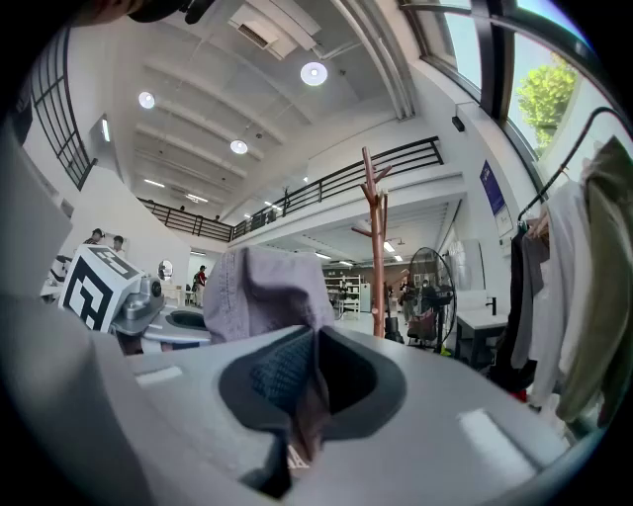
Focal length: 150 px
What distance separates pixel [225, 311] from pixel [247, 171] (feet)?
about 21.8 feet
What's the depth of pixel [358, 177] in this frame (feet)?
about 9.3 feet
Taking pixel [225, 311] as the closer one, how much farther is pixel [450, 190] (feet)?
about 5.0 feet
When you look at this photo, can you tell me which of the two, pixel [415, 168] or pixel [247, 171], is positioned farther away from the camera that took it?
pixel [247, 171]
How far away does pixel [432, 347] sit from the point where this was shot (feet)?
about 7.6 feet
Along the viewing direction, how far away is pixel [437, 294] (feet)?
about 3.0 feet
